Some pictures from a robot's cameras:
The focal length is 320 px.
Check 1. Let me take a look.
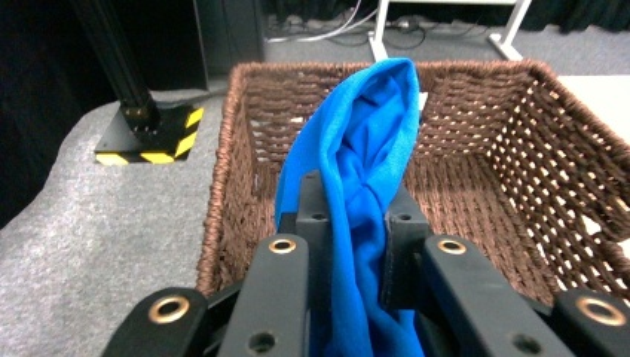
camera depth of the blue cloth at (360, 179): 9.4 cm.
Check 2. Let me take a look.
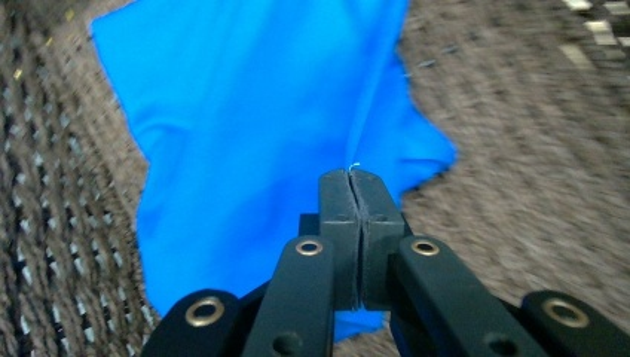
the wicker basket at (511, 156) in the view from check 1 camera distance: 30.6 cm.
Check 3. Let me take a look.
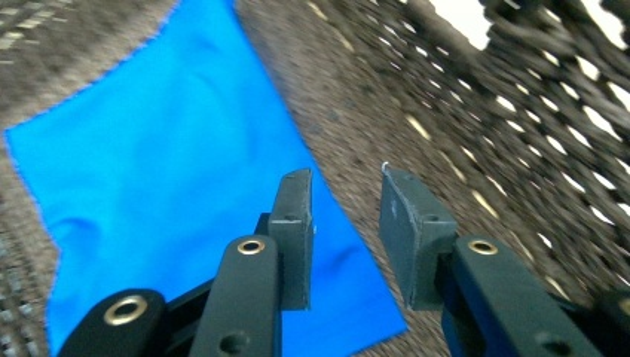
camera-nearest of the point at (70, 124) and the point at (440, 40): The point at (440, 40).
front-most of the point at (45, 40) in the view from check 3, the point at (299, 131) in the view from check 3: The point at (299, 131) in the view from check 3.
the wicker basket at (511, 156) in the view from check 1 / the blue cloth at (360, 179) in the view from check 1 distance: 27.5 cm.
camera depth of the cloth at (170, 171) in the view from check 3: 18.9 cm.
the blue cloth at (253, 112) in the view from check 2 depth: 15.5 cm.
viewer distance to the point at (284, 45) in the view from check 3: 19.9 cm.
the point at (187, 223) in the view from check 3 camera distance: 18.4 cm.
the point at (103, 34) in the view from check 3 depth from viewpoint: 21.9 cm.
